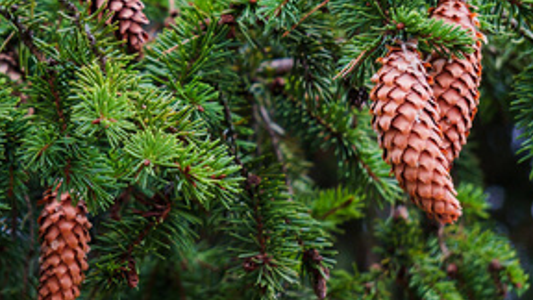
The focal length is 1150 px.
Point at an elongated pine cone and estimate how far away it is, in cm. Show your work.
Position in the image: (413, 132)
Edge pixels: (391, 49), (439, 221)
Size in the image = √((439 − 391)² + (221 − 49)²) = 179 px
Real size ≈ 10.8 cm
Distance from the camera = focal length × real size ÷ size in the image = 1150 × 10.8 ÷ 179 = 69.4 cm
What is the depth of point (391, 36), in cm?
73.9
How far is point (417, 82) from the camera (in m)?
0.709
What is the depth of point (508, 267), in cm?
94.7
